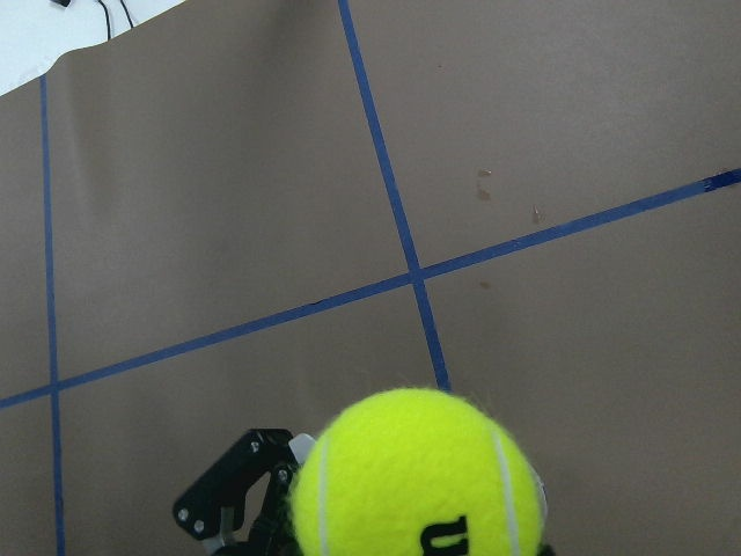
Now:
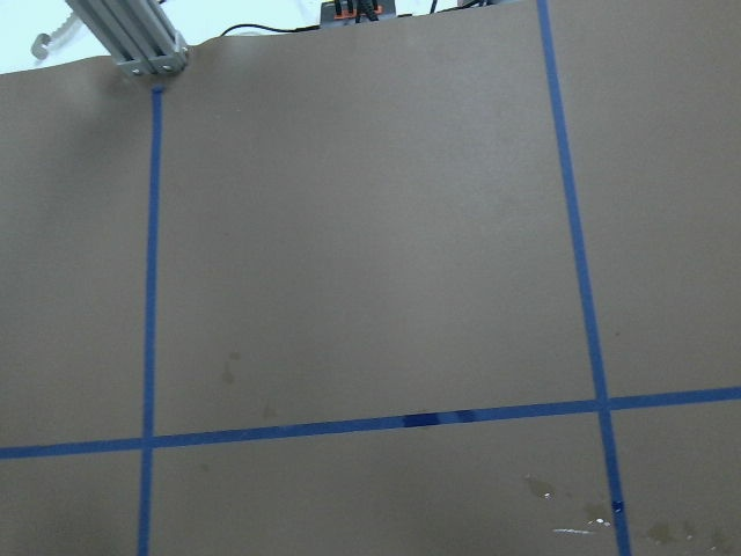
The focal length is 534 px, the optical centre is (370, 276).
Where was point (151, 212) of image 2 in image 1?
[358, 70]
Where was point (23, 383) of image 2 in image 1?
[276, 255]
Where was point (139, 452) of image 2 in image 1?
[406, 288]
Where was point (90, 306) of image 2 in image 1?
[322, 170]
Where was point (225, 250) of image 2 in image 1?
[443, 81]
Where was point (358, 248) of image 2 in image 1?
[590, 35]
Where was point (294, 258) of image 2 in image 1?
[521, 66]
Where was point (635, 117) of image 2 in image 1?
out of view
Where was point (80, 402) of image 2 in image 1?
[334, 257]
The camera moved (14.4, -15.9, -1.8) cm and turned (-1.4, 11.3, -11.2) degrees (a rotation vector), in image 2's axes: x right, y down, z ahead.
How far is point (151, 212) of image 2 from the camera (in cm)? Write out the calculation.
Match in image 1: (358, 70)
Lens distortion: small
With the camera's turn undone = (358, 70) rotated by (1.4, -11.3, 11.2) degrees = (294, 43)
Shift in y = 43 - 212 = -169 px
Pixels from centre = 43 - 276 = -233 px
Depth = (focal length · move down - pixels from centre · move ahead) / shift = (534 · (-15.9) - (-233) · (-1.8)) / (-169) = (-8490.6 - 419.4) / (-169) = -8910 / (-169) = 52.7 cm
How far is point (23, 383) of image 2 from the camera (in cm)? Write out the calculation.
Match in image 1: (276, 255)
Lens distortion: small
With the camera's turn undone = (276, 255) rotated by (1.4, -11.3, 11.2) degrees = (170, 211)
Shift in y = 211 - 383 = -172 px
Pixels from centre = 211 - 276 = -65 px
Depth = (focal length · move down - pixels from centre · move ahead) / shift = (534 · (-15.9) - (-65) · (-1.8)) / (-172) = (-8490.6 - 117) / (-172) = -8607.6 / (-172) = 50.0 cm
